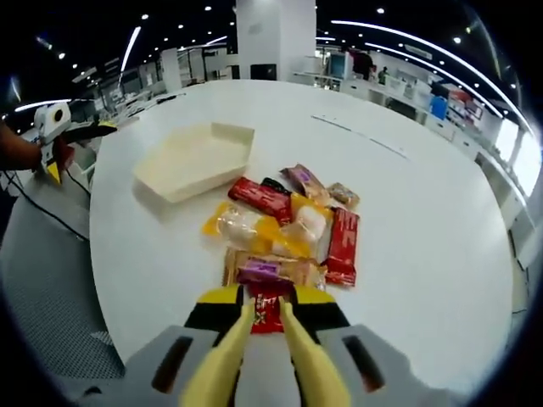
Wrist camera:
Input: Which has the larger distance to the camera, the small red packet at 268,318 or the cream hexagonal tray at 195,157?
Output: the cream hexagonal tray
Input: Out of the surface at 170,79 and the surface at 294,199, which is closer in?
Output: the surface at 294,199
Input: I need to know: is the surface at 354,171 over 20 cm from the camera? Write 1 for yes and 0 for no.
Output: 1
